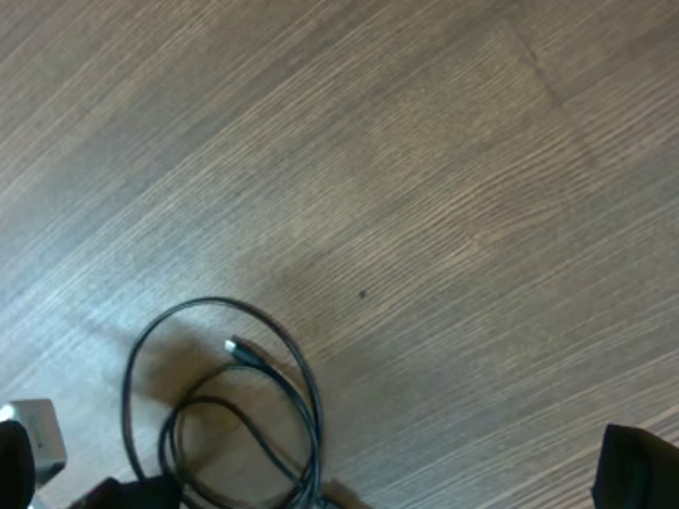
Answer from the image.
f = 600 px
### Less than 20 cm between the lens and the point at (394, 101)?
no

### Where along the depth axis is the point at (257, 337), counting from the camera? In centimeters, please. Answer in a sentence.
The range from the camera to the point at (257, 337) is 36.9 cm.

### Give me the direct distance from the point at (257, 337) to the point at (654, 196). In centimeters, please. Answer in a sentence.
The distance from the point at (257, 337) to the point at (654, 196) is 23.7 cm.

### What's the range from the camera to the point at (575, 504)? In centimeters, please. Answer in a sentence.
The estimated depth of the point at (575, 504) from the camera is 33.6 cm.

